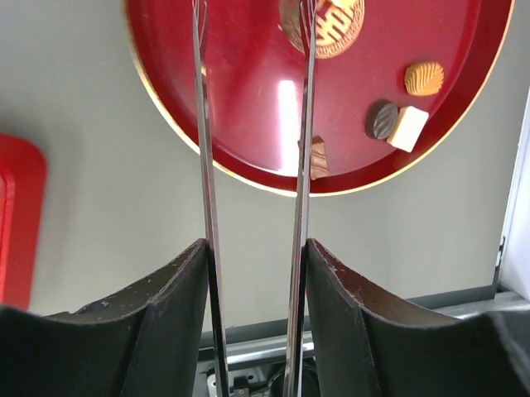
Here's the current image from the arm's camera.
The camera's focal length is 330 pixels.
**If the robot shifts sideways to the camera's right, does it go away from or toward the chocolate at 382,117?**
Toward.

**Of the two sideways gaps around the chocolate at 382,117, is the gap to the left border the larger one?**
Yes.

